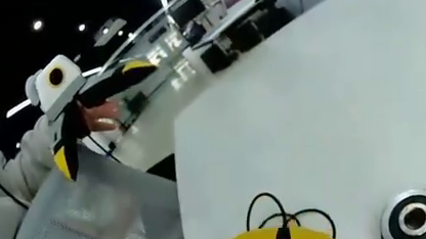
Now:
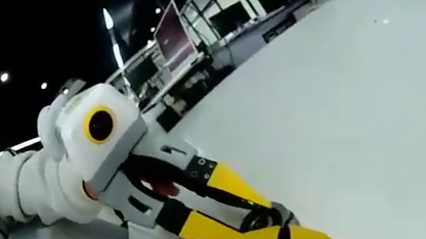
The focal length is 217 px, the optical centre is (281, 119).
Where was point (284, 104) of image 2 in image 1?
[391, 63]
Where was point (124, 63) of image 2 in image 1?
[168, 2]
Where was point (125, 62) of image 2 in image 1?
[169, 1]
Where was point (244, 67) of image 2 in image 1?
[315, 12]
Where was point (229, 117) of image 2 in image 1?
[314, 66]
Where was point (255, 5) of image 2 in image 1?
out of view
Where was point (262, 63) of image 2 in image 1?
[341, 11]
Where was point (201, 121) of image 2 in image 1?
[270, 64]
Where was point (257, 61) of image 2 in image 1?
[332, 8]
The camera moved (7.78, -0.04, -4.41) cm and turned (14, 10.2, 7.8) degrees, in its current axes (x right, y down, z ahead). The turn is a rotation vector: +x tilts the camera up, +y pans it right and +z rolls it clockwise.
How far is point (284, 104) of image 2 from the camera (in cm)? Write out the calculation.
In image 1: (391, 63)
Lens distortion: too large to triangulate
Estimated depth ≈ 30.3 cm
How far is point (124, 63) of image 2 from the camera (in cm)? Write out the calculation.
In image 1: (168, 2)
Lens distortion: too large to triangulate
Estimated depth ≈ 394.3 cm
